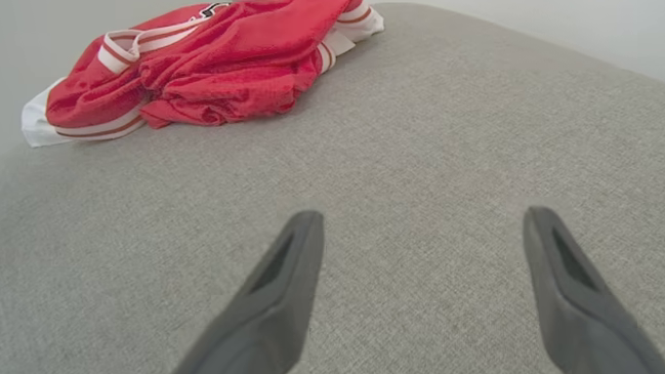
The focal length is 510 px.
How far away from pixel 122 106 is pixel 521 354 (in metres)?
0.332

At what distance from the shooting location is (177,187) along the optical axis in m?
0.332

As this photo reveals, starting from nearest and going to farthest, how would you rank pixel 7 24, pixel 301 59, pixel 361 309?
pixel 361 309 → pixel 301 59 → pixel 7 24

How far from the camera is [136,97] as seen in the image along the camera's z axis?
1.321 ft

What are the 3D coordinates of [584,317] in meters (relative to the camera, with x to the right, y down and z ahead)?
(0.040, 0.021, 0.073)

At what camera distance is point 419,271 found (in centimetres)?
22.4

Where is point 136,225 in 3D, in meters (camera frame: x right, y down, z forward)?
(-0.110, 0.023, 0.315)

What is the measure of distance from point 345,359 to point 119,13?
3.098ft

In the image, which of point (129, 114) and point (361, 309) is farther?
point (129, 114)

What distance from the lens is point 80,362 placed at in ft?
0.827

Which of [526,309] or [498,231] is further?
[498,231]

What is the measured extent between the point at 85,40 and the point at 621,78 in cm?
91.1

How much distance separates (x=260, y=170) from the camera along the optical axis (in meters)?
0.320

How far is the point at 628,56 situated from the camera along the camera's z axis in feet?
1.613

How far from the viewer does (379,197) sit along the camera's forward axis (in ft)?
0.892

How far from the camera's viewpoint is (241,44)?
0.373m

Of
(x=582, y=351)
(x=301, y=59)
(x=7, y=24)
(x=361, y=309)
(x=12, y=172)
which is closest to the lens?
(x=582, y=351)

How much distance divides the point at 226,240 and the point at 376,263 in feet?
0.285

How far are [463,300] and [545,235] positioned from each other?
0.121 m

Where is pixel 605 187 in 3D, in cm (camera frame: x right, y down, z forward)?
(14.1, -0.1, 23.8)

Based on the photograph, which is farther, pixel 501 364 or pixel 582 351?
pixel 501 364

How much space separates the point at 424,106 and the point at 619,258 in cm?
17.7

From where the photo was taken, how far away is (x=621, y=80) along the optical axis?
0.340 meters
